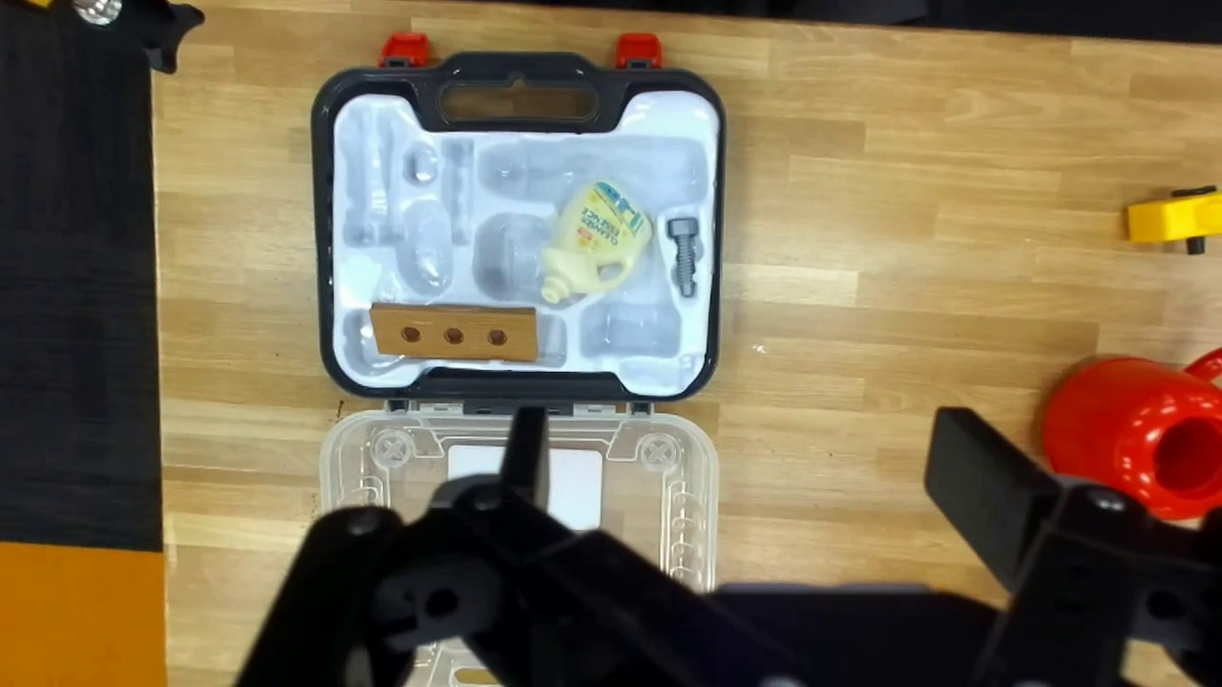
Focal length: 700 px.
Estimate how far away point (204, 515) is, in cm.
57.6
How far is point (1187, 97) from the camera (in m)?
0.514
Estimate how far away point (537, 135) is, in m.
0.468
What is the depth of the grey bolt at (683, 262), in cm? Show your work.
Physical span ≈ 5.4 cm
Endpoints: (683, 218), (683, 296)
Span in the image = 296 - 218 = 78 px
Distance = focal length × physical span / span in the image = 700 × 5.4 / 78 = 48.5 cm
